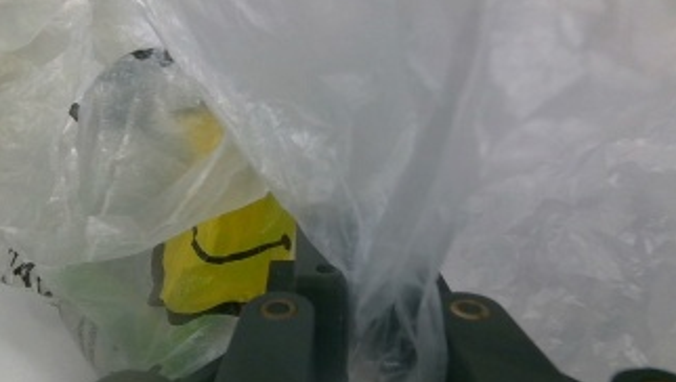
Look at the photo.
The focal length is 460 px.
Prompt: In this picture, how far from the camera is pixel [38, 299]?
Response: 24.7 cm

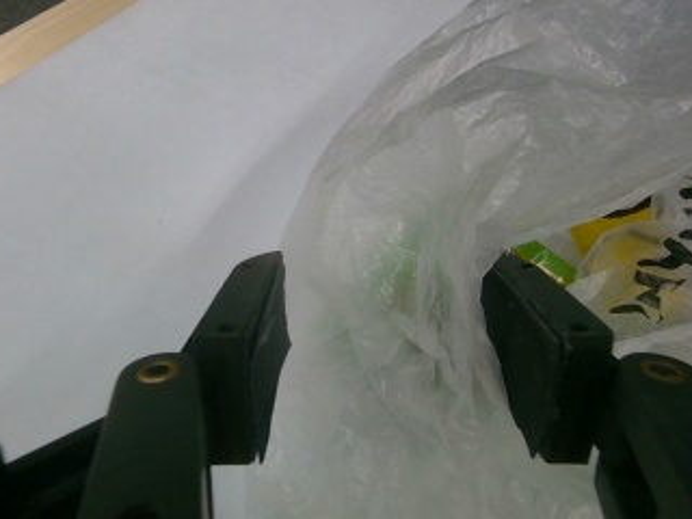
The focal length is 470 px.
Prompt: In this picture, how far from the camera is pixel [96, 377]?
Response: 20.1 cm

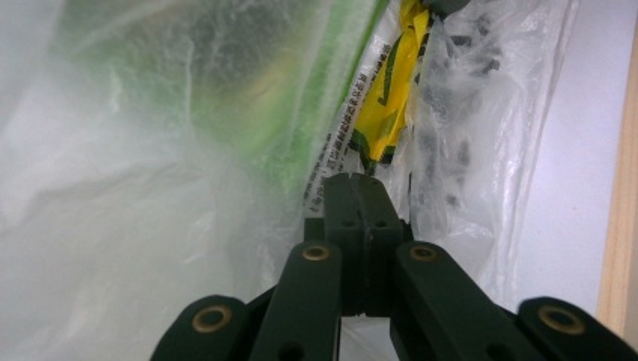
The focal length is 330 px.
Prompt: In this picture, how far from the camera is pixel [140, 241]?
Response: 9.3 cm

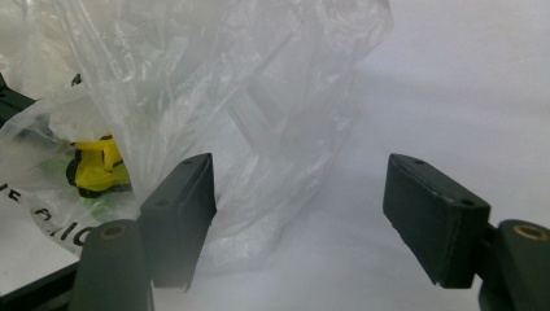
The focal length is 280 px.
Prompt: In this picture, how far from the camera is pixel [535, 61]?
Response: 17.8 cm

